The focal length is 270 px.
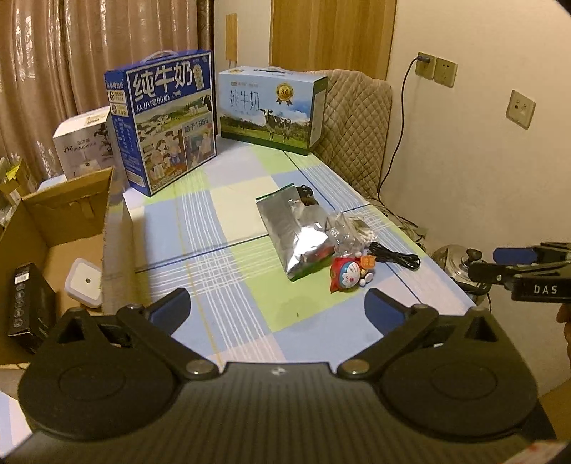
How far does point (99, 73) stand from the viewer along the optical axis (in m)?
1.053

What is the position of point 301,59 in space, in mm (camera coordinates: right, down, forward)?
(74, -533, 727)

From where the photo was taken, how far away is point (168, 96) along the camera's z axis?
18.11 inches

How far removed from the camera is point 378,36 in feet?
2.488

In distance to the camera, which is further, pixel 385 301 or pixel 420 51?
pixel 420 51

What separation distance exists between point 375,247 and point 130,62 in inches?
61.58

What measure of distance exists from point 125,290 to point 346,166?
0.898 meters

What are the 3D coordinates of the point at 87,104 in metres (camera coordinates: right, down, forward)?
(-1.087, -0.693, 1.109)

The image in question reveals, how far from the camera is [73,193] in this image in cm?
36.6

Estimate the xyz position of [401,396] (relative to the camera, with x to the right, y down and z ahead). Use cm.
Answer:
(2.7, 3.8, 4.6)

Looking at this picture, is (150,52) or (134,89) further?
(150,52)

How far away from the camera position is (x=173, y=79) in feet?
1.473

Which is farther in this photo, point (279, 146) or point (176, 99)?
point (279, 146)

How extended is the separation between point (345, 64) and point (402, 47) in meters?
0.259

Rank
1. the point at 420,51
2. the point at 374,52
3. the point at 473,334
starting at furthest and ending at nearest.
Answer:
the point at 374,52, the point at 420,51, the point at 473,334

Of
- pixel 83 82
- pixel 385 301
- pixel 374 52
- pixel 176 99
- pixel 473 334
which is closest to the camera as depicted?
pixel 473 334

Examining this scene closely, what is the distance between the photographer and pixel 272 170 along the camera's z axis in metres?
0.630

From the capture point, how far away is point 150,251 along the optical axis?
425 millimetres

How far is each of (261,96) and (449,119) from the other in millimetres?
637

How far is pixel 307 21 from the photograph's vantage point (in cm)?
64.6

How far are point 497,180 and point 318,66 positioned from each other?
0.695 m

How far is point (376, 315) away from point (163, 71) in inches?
20.95

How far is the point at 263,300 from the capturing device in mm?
368
